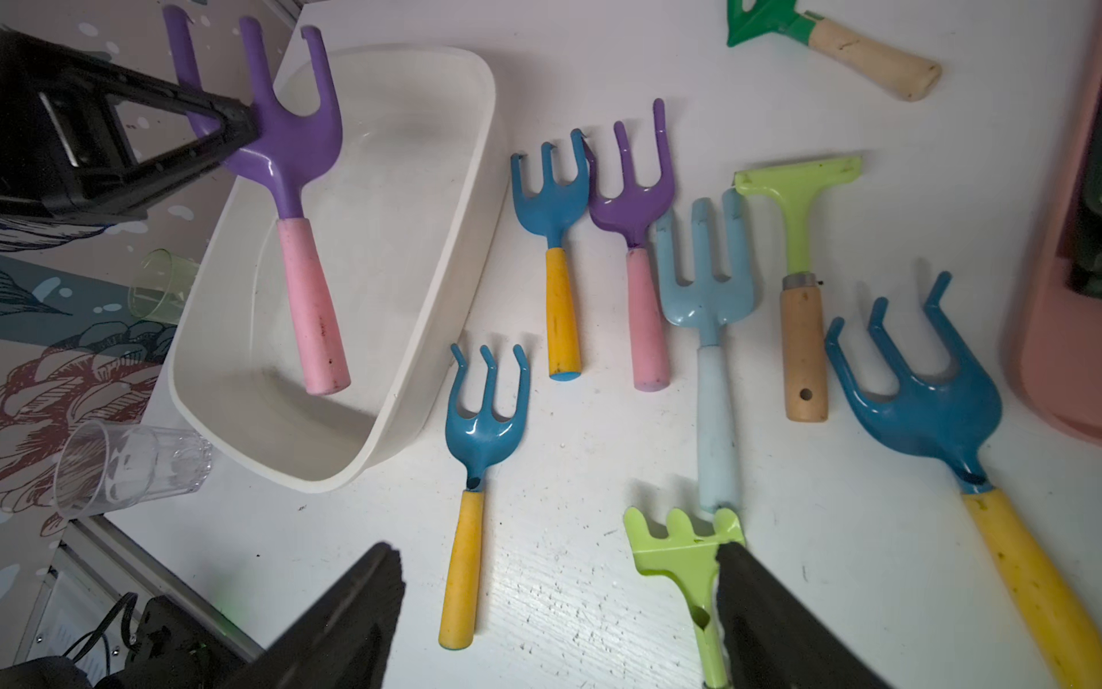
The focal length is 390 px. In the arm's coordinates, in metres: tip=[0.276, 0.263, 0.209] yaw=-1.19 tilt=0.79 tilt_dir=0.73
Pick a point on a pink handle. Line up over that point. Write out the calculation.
Pink handle: at (327, 376)
Going straight down, the gripper lands at: (641, 493)
Gap right in the picture ≈ -0.138 m
Gap up in the picture ≈ 0.059 m
Picture right, in the arm's axes = (cos(yaw), sin(yaw)) = (cos(-1.19), sin(-1.19)) = (0.372, -0.928)
Picture up, in the arm's axes = (-sin(yaw), cos(yaw)) = (0.928, 0.372)
Move = gap right × picture right + gap up × picture up = -0.138 × (0.372, -0.928) + 0.059 × (0.928, 0.372) = (0.003, 0.150) m
Target = tip + move = (0.276, 0.263) + (0.003, 0.150) = (0.279, 0.413) m
Distance to move = √(0.003² + 0.150²) = 0.150 m
Lined up before moving (within 0.02 m)? 0.150 ≥ 0.02, so no
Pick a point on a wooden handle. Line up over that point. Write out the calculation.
Wooden handle: at (904, 73)
Going straight down, the gripper lands at: (641, 493)
Gap right in the picture ≈ 0.196 m
Gap up in the picture ≈ 0.266 m
Picture right, in the arm's axes = (cos(yaw), sin(yaw)) = (cos(-1.19), sin(-1.19)) = (0.372, -0.928)
Picture up, in the arm's axes = (-sin(yaw), cos(yaw)) = (0.928, 0.372)
Move = gap right × picture right + gap up × picture up = 0.196 × (0.372, -0.928) + 0.266 × (0.928, 0.372) = (0.320, -0.083) m
Target = tip + move = (0.276, 0.263) + (0.320, -0.083) = (0.596, 0.180) m
Distance to move = √(0.320² + (-0.083)²) = 0.331 m
Lined up before moving (within 0.02 m)? 0.331 ≥ 0.02, so no
